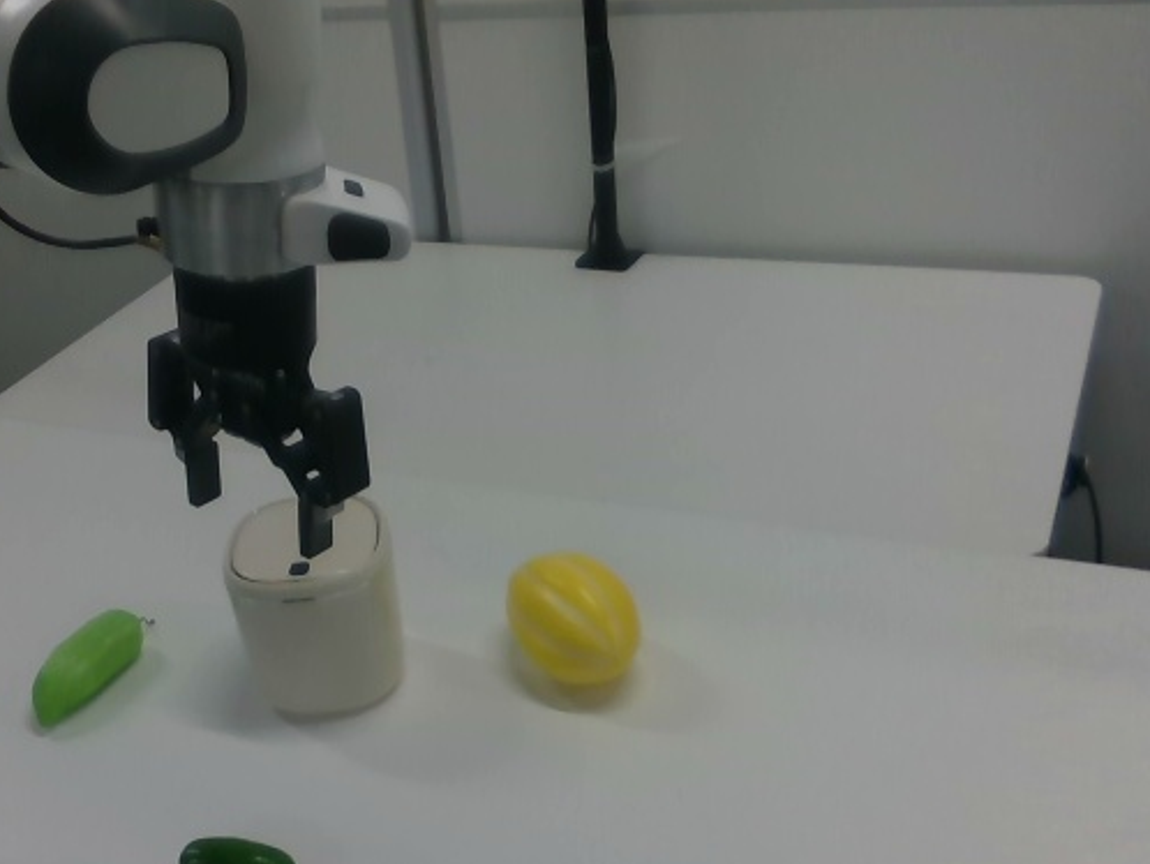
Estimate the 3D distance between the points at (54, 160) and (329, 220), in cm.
14.8
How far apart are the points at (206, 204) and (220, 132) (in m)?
0.051
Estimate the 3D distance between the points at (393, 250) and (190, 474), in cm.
20.0
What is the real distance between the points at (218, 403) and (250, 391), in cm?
2.4
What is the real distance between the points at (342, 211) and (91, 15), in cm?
16.1
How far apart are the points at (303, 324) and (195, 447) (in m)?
0.125
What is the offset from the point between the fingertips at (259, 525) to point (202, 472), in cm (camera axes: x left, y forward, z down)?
3.5, 1.0, -3.2
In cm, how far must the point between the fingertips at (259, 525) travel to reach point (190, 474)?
5.1
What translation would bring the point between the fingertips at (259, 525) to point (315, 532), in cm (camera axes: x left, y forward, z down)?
-3.5, -4.1, 0.5
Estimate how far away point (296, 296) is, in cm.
72.5
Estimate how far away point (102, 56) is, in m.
0.580
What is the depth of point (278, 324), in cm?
72.4
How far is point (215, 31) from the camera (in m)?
0.615
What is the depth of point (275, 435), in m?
0.760
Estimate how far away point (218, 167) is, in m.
0.669
